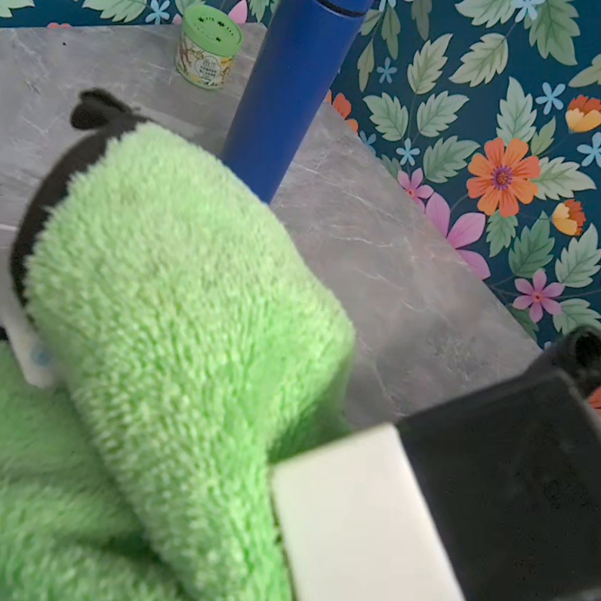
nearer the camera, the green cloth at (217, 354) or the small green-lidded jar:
The green cloth
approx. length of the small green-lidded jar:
0.087 m
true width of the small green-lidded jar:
0.059 m
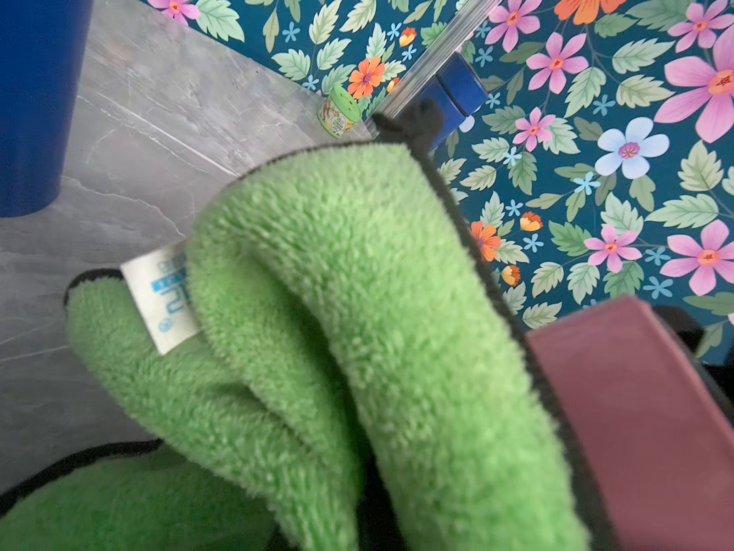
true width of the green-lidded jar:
0.071 m
